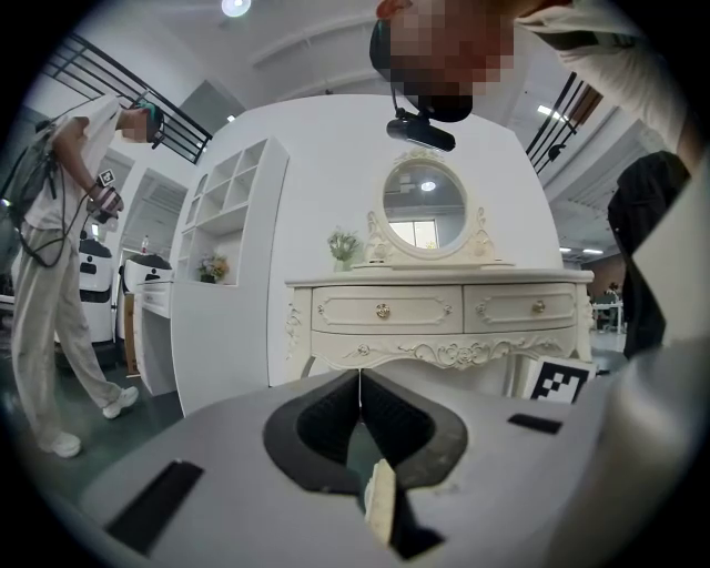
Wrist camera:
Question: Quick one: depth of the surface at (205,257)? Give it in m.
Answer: 1.037

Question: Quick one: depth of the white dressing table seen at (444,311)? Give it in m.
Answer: 0.375

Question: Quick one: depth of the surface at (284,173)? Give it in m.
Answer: 1.146

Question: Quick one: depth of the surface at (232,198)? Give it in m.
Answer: 0.988

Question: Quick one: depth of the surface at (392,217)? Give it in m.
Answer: 0.851

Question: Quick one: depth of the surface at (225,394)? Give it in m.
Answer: 0.636

